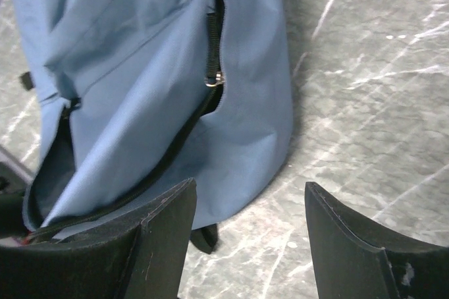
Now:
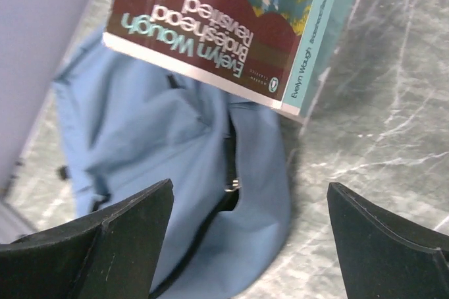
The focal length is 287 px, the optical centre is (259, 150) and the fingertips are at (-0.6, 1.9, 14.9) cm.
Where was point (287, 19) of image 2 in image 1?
out of view
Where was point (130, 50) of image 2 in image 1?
out of view
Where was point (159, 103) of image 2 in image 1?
out of view
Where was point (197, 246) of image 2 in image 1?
[175, 155]
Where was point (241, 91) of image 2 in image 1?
out of view
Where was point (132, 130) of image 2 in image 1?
[93, 3]
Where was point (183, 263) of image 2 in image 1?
[158, 170]
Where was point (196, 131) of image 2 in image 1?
[170, 1]
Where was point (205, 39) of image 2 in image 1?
out of view
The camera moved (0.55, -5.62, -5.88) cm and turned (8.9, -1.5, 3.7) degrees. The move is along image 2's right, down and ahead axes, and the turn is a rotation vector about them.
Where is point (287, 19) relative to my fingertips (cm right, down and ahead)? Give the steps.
Same point in image 1: out of view, so can't triangulate
Depth by eye ≈ 18.4 cm
Right of the camera = (x − centre x) × depth ÷ focal length = (287 − 259) × 18.4 ÷ 287 = 1.8 cm
Down from the camera = (y − centre y) × depth ÷ focal length = (19 − 150) × 18.4 ÷ 287 = -8.4 cm
From the fingertips = (right, down, depth) − fingertips = (1.8, -8.4, 18.4) − (-0.6, 1.9, 14.9) = (2.4, -10.3, 3.5) cm
Between the fingers? no
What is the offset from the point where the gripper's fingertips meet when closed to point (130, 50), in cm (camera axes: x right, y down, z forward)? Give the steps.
Same point in image 1: out of view, so can't triangulate
Depth by eye ≈ 15.2 cm
Right of the camera = (x − centre x) × depth ÷ focal length = (130 − 259) × 15.2 ÷ 287 = -6.8 cm
Down from the camera = (y − centre y) × depth ÷ focal length = (50 − 150) × 15.2 ÷ 287 = -5.3 cm
From the fingertips = (right, down, depth) − fingertips = (-6.8, -5.3, 15.2) − (-0.6, 1.9, 14.9) = (-6.2, -7.2, 0.3) cm
Between the fingers? no
